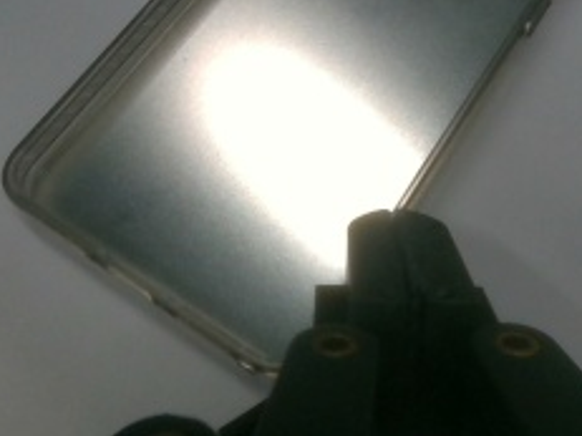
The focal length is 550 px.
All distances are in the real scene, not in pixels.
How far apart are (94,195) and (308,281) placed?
2.10 inches

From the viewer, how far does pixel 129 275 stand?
0.123m

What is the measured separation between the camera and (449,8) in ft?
0.451

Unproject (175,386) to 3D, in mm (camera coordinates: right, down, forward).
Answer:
(-23, 34, 114)

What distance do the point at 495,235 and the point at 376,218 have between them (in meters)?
0.035

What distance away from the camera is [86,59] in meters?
0.143

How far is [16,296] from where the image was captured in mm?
124

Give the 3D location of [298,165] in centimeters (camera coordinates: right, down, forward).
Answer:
(0.2, -1.2, 12.6)

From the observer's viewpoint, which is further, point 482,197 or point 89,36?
point 89,36

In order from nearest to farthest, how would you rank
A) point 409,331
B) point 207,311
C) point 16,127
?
1. point 409,331
2. point 207,311
3. point 16,127

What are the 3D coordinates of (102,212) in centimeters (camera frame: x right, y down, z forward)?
(-4.2, -0.1, 12.8)

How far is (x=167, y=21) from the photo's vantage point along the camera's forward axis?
144 mm

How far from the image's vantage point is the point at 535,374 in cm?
5.8

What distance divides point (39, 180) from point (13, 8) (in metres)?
0.052

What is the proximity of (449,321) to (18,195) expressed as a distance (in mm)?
105

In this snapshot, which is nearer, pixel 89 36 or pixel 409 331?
pixel 409 331

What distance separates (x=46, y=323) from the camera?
121 mm

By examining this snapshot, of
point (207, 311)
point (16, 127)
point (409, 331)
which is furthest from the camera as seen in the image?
point (16, 127)

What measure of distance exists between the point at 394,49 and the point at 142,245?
0.077m

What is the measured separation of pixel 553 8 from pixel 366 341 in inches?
4.46

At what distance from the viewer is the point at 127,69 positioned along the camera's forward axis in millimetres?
141

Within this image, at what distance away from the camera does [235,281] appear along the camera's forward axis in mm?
120

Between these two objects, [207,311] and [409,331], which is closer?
[409,331]
